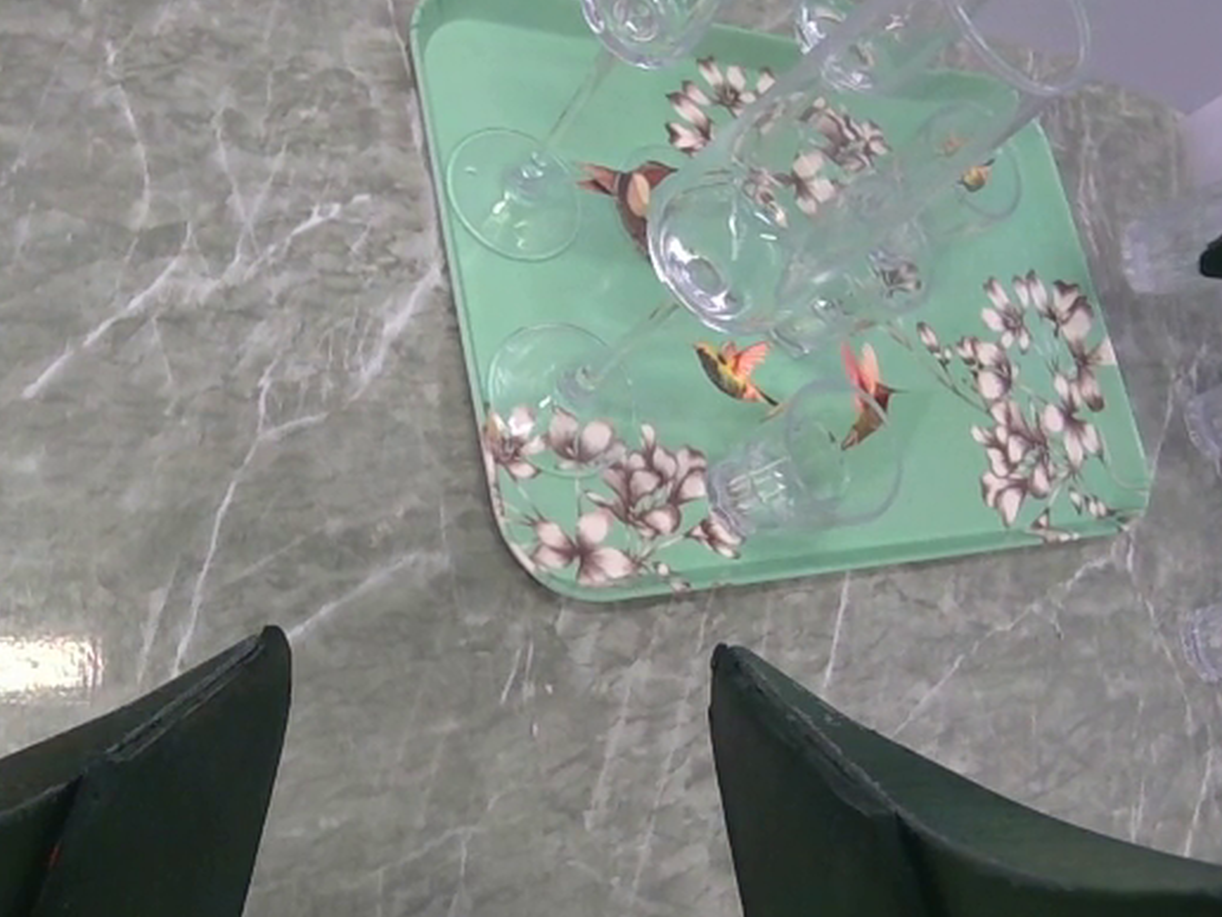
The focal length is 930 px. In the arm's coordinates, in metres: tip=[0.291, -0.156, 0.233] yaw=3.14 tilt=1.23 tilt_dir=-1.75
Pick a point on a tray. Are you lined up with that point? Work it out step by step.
Tray: at (503, 53)
Going straight down, the gripper lands at: (259, 758)
Offset right in the picture: about 0.080 m
Offset up in the picture: about 0.344 m
Picture right, in the arm's axes = (cos(yaw), sin(yaw)) = (cos(3.14), sin(3.14)) = (-1.000, 0.002)
Picture up, in the arm's axes = (-sin(yaw), cos(yaw)) = (-0.002, -1.000)
Move = offset right * picture right + offset up * picture up = 0.080 * (-1.000, 0.002) + 0.344 * (-0.002, -1.000) = (-0.081, -0.344) m
Target = tip + move = (0.291, -0.156) + (-0.081, -0.344) = (0.210, -0.500) m
Distance to move = sqrt((-0.081)^2 + (-0.344)^2) = 0.353 m
Lined up (within 0.02 m)? 0.353 >= 0.02, so no
